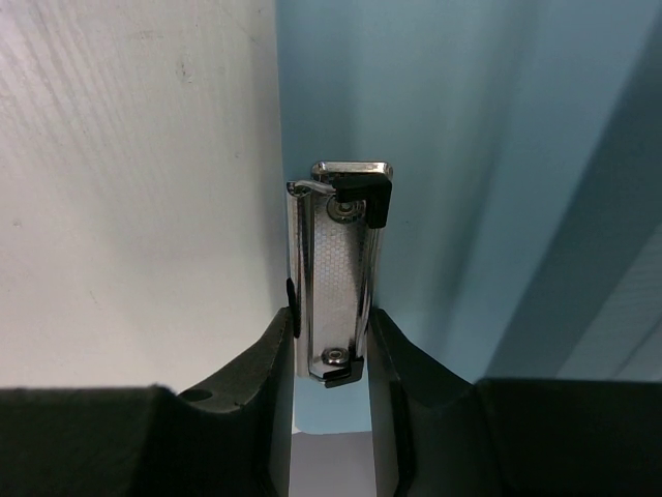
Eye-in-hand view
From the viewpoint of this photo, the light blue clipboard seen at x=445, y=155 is 110 millimetres away.
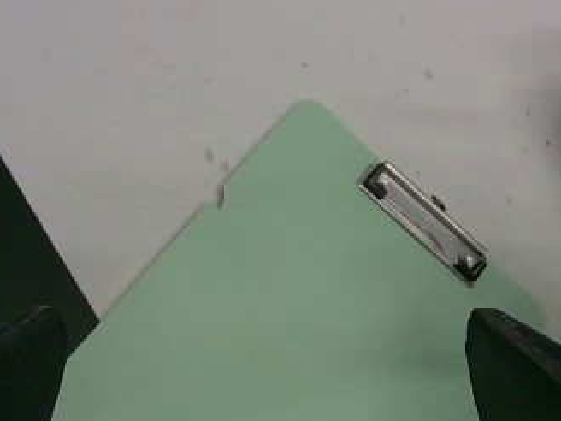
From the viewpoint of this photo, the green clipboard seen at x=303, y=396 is 350 millimetres away.
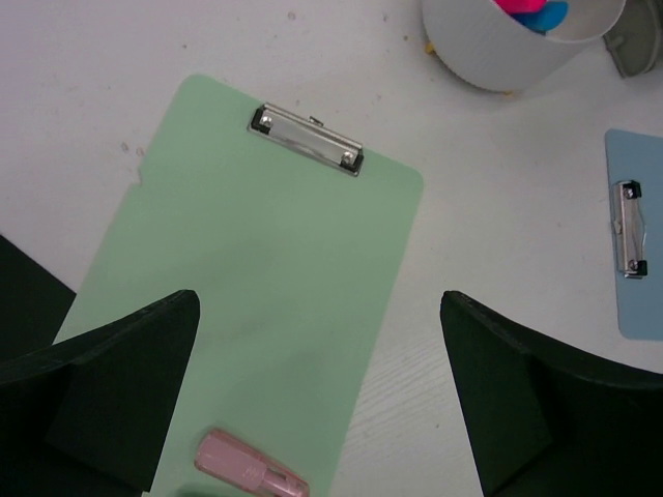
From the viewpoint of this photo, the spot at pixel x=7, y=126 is 290 millimetres away.
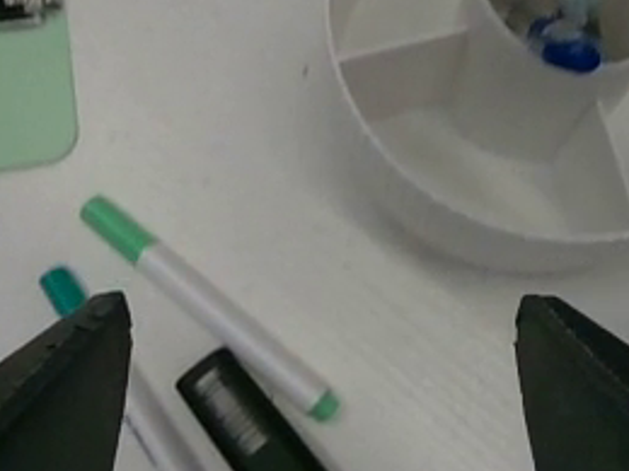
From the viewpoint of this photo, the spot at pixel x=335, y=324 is 363 millimetres away.
